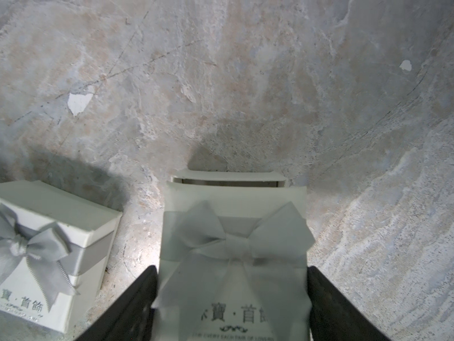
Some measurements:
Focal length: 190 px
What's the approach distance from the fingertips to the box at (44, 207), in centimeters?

3.5cm

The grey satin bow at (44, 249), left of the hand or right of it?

left

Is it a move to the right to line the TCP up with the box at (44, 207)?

no

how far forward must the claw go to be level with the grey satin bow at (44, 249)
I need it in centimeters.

2.2cm

